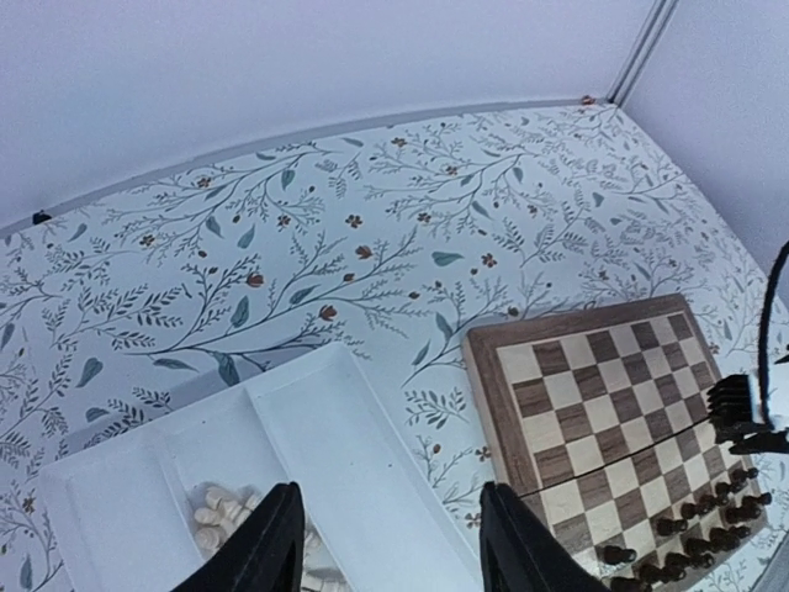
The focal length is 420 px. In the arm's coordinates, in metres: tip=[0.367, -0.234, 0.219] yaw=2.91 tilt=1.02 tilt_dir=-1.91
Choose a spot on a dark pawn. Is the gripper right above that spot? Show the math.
Dark pawn: pixel (614, 555)
Where the gripper would land: (343, 519)
Offset right in the image: about 0.200 m
Offset up in the image: about -0.045 m
Image right, in the arm's axes = (cos(yaw), sin(yaw)) = (cos(2.91), sin(2.91)) = (-0.973, 0.230)
Image up, in the arm's axes = (-sin(yaw), cos(yaw)) = (-0.230, -0.973)
Move = offset right * image right + offset up * image up = 0.200 * (-0.973, 0.230) + (-0.045) * (-0.230, -0.973) = (-0.184, 0.090) m
New position = tip + move = (0.367, -0.234) + (-0.184, 0.090) = (0.183, -0.144) m
Length of the move = sqrt((-0.184)^2 + 0.090^2) = 0.205 m
Lined up (within 0.02 m)? 0.205 >= 0.02, so no
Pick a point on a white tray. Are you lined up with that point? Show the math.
White tray: pixel (308, 422)
Where the gripper would land: (343, 519)
Offset right in the image: about -0.030 m
Offset up in the image: about 0.073 m
Image right, in the arm's axes = (cos(yaw), sin(yaw)) = (cos(2.91), sin(2.91)) = (-0.973, 0.230)
Image up, in the arm's axes = (-sin(yaw), cos(yaw)) = (-0.230, -0.973)
Move = offset right * image right + offset up * image up = -0.030 * (-0.973, 0.230) + 0.073 * (-0.230, -0.973) = (0.012, -0.078) m
New position = tip + move = (0.367, -0.234) + (0.012, -0.078) = (0.379, -0.312) m
Length of the move = sqrt(0.012^2 + (-0.078)^2) = 0.079 m
Lined up (within 0.02 m)? 0.079 >= 0.02, so no
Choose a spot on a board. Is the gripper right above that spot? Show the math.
Board: pixel (589, 395)
Where the gripper would land: (343, 519)
Offset right in the image: about 0.202 m
Offset up in the image: about 0.092 m
Image right, in the arm's axes = (cos(yaw), sin(yaw)) = (cos(2.91), sin(2.91)) = (-0.973, 0.230)
Image up, in the arm's axes = (-sin(yaw), cos(yaw)) = (-0.230, -0.973)
Move = offset right * image right + offset up * image up = 0.202 * (-0.973, 0.230) + 0.092 * (-0.230, -0.973) = (-0.218, -0.043) m
New position = tip + move = (0.367, -0.234) + (-0.218, -0.043) = (0.149, -0.277) m
Length of the move = sqrt((-0.218)^2 + (-0.043)^2) = 0.222 m
Lined up (within 0.02 m)? 0.222 >= 0.02, so no
